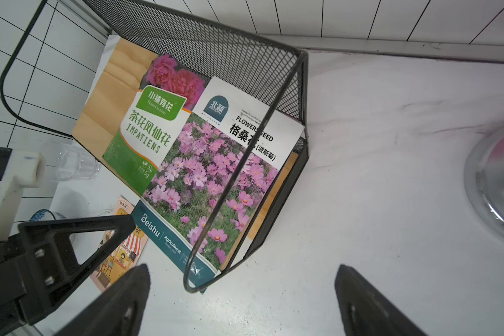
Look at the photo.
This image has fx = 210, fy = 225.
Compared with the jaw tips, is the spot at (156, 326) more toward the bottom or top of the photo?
bottom
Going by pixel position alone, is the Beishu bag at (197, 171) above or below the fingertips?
above
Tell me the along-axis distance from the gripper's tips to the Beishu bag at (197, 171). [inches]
roughly 5.0 inches
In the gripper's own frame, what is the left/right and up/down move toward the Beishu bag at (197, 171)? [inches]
1.9 inches to the left, then 0.8 inches down
